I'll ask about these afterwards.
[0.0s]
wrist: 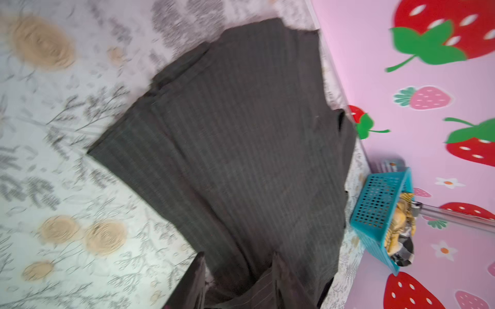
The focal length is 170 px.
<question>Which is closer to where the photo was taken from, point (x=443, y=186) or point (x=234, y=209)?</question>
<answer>point (x=234, y=209)</answer>
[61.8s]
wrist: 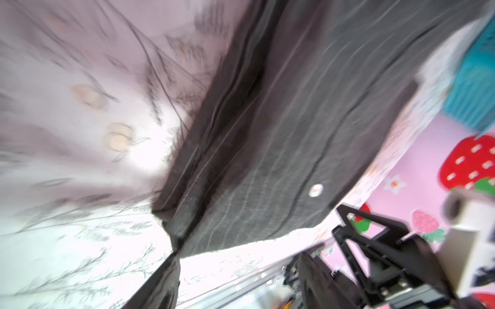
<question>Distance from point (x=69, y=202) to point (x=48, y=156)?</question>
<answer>2.5 cm</answer>
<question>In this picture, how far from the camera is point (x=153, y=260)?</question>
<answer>13.6 cm</answer>
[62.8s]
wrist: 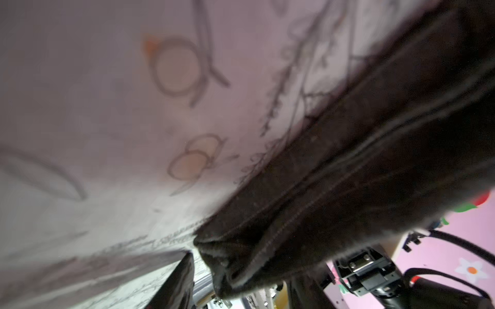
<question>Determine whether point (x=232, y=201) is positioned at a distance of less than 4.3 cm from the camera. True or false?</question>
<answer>false</answer>
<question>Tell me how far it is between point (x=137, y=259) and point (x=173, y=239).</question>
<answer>1.2 cm</answer>
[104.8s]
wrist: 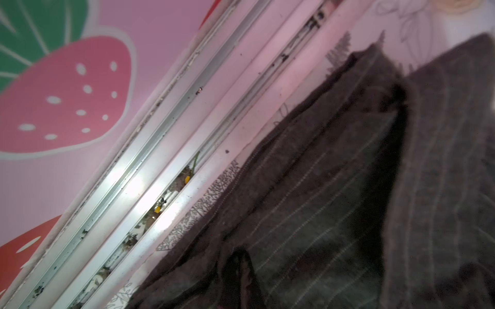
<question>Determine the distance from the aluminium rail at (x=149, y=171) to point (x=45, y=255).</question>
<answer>10.4 cm</answer>
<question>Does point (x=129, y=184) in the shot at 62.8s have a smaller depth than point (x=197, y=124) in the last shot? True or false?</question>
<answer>true</answer>
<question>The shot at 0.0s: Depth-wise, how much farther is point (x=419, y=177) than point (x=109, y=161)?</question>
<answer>40.9 cm</answer>
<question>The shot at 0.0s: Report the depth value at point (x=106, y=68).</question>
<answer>17.5 cm</answer>
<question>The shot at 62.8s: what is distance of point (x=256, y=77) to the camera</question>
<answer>3.1 cm</answer>
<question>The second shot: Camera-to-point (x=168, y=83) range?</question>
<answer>8.0 cm</answer>
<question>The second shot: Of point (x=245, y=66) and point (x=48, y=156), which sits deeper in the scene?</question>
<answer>point (x=245, y=66)</answer>
